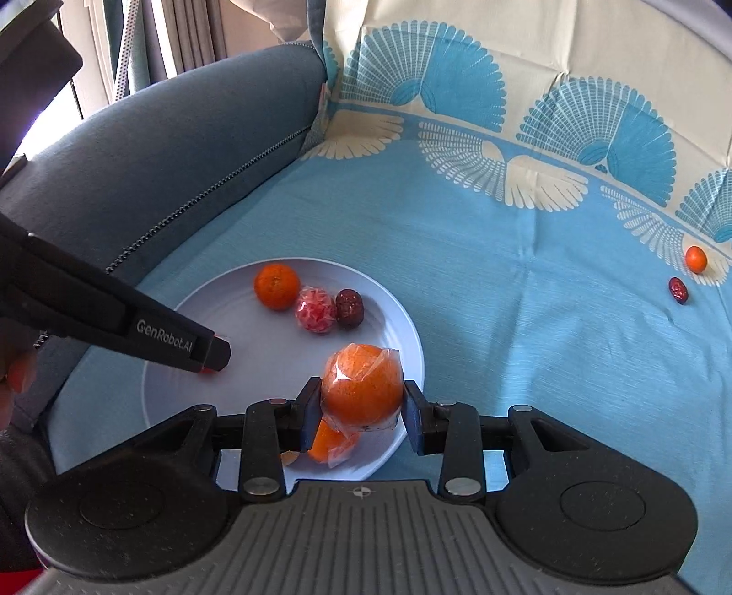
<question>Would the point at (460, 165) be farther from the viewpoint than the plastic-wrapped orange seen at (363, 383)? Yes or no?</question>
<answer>yes</answer>
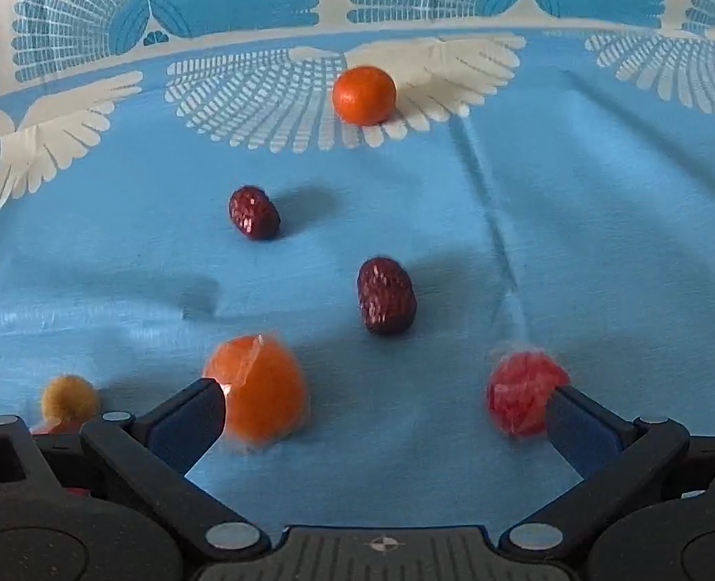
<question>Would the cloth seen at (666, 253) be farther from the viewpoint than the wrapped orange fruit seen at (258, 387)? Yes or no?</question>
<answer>yes</answer>
